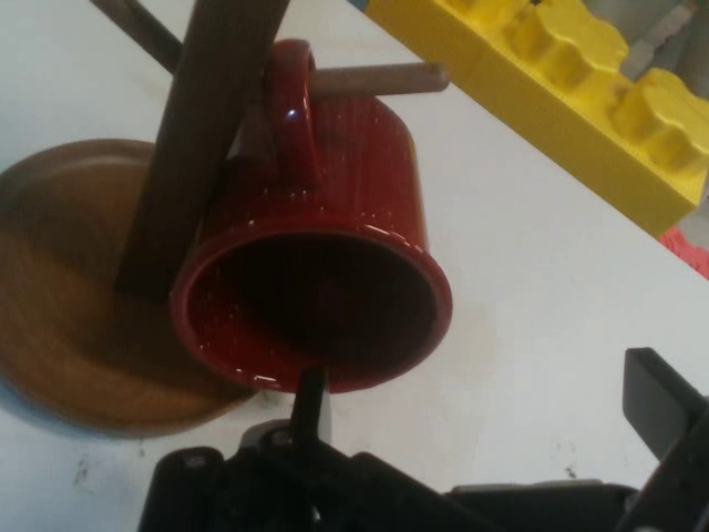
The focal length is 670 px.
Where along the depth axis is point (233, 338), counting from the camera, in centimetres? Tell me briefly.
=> Point (233, 338) has a depth from the camera of 26.1 centimetres.
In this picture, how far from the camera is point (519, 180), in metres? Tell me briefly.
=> Relative to the camera, point (519, 180) sits at a depth of 0.471 metres.
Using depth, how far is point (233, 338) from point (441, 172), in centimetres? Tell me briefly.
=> Point (441, 172) lies at a distance from point (233, 338) of about 22.6 centimetres.
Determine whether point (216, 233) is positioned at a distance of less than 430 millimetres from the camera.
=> yes
